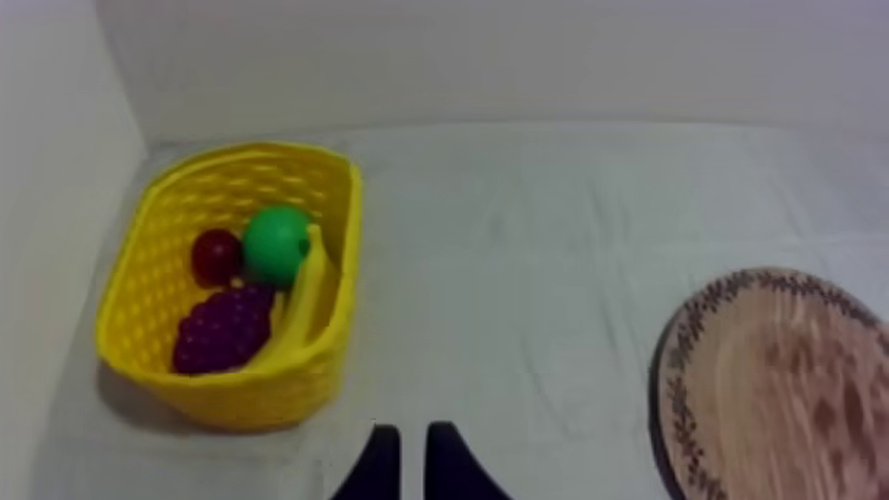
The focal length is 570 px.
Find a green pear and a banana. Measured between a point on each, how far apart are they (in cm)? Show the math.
Green pear: at (277, 244), depth: about 46.3 cm
Banana: at (308, 292), depth: about 43.7 cm
Gap across the image: about 5.0 cm
Depth gap = 46.3 - 43.7 = 2.6 cm
Straight-line distance = sqrt(gap across the image^2 + depth gap^2) = sqrt(5.0^2 + 2.6^2) = 5.6 cm
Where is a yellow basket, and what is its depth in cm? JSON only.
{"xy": [128, 292], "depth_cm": 39.9}
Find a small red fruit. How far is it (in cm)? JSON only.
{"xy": [216, 255], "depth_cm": 47.5}
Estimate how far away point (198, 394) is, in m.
0.337
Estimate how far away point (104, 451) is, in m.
0.418
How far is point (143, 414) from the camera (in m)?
0.439
